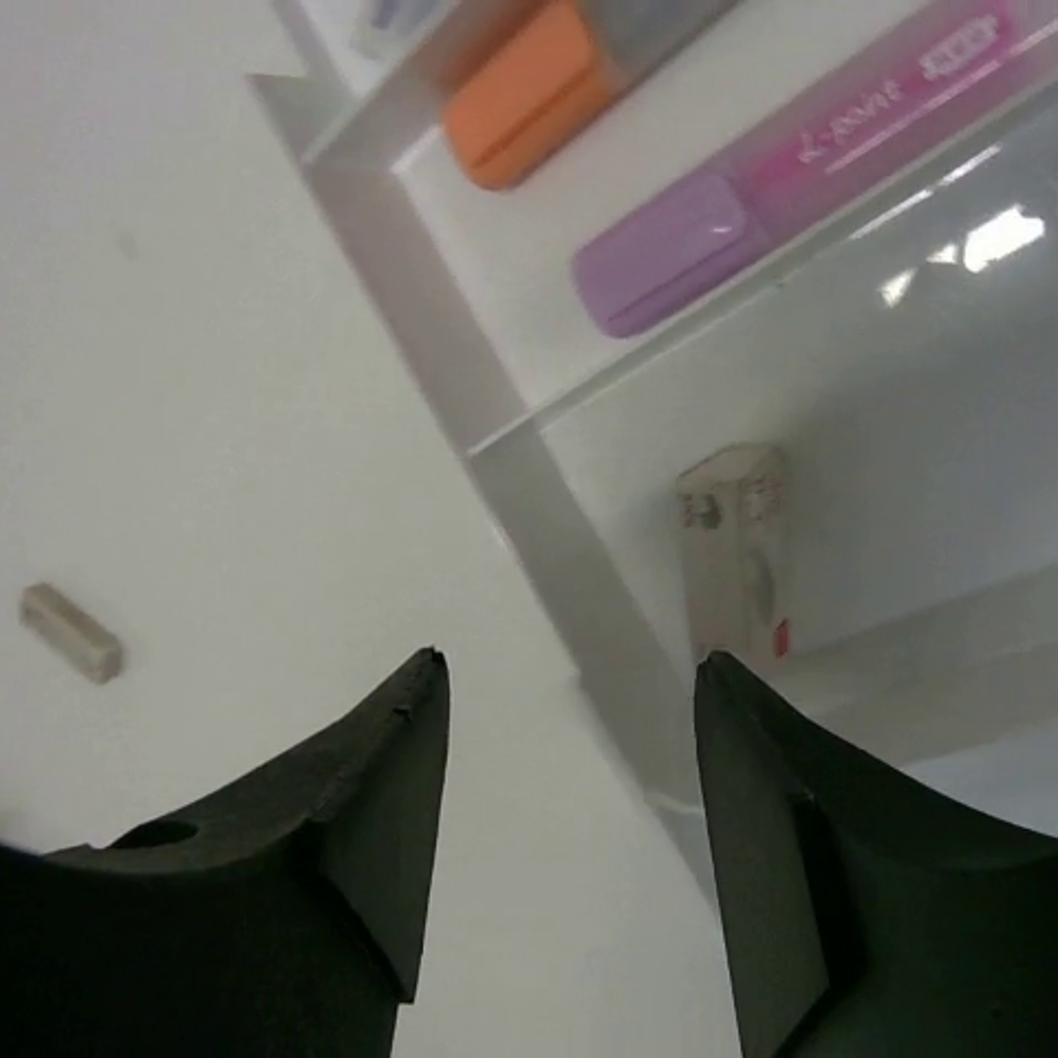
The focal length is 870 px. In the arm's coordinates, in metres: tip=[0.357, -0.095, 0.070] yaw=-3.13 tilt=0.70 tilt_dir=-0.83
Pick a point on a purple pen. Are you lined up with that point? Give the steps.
Purple pen: at (962, 56)
Going straight down, the gripper lands at: (692, 563)
Offset right in the image: about 0.041 m
Offset up in the image: about 0.100 m
Image right, in the arm's axes = (cos(yaw), sin(yaw)) = (cos(-3.13), sin(-3.13)) = (-1.000, -0.012)
Image up, in the arm's axes = (-sin(yaw), cos(yaw)) = (0.012, -1.000)
Move = offset right * image right + offset up * image up = 0.041 * (-1.000, -0.012) + 0.100 * (0.012, -1.000) = (-0.040, -0.100) m
Target = tip + move = (0.357, -0.095) + (-0.040, -0.100) = (0.317, -0.195) m
Distance to move = sqrt((-0.040)^2 + (-0.100)^2) = 0.108 m
Lined up (within 0.02 m)? 0.108 >= 0.02, so no
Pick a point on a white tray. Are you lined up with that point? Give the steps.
White tray: at (1037, 468)
Going straight down, the gripper lands at: (692, 563)
Offset right in the image: about 0.064 m
Offset up in the image: about 0.023 m
Image right, in the arm's axes = (cos(yaw), sin(yaw)) = (cos(-3.13), sin(-3.13)) = (-1.000, -0.012)
Image up, in the arm's axes = (-sin(yaw), cos(yaw)) = (0.012, -1.000)
Move = offset right * image right + offset up * image up = 0.064 * (-1.000, -0.012) + 0.023 * (0.012, -1.000) = (-0.064, -0.024) m
Target = tip + move = (0.357, -0.095) + (-0.064, -0.024) = (0.293, -0.119) m
Distance to move = sqrt((-0.064)^2 + (-0.024)^2) = 0.068 m
Lined up (within 0.02 m)? 0.068 >= 0.02, so no
